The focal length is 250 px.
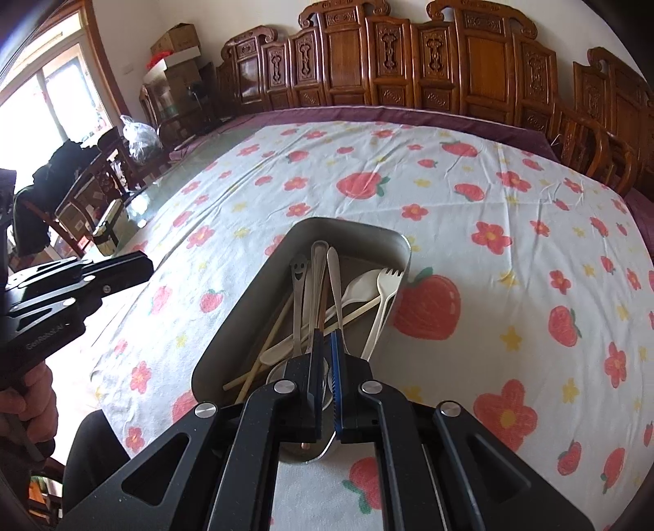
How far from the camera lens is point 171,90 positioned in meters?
1.162

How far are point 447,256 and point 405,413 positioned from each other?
235 millimetres

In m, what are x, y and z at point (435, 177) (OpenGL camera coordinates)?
(0.178, 0.159, -0.358)

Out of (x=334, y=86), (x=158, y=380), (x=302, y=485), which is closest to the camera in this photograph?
(x=302, y=485)

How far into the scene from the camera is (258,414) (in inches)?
2.51

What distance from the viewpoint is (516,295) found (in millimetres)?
211

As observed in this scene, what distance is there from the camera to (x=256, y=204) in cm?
39.8

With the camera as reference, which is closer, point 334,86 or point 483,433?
point 483,433

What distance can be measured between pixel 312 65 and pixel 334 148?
1044 millimetres

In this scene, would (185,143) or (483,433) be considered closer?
(483,433)

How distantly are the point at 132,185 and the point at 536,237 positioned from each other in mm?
1833

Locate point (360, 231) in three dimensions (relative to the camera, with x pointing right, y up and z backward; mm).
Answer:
(34, 44, -243)

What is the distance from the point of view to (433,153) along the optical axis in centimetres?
40.8

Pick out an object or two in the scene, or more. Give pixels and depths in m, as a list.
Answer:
- cream fork (384, 286): 0.220 m
- smiley-handled utensil (297, 282): 0.246 m
- metal tray (254, 298): 0.224 m

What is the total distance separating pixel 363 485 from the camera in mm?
143

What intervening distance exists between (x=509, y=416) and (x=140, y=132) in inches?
84.05

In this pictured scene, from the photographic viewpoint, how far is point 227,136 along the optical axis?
755 millimetres

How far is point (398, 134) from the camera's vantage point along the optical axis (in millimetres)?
484
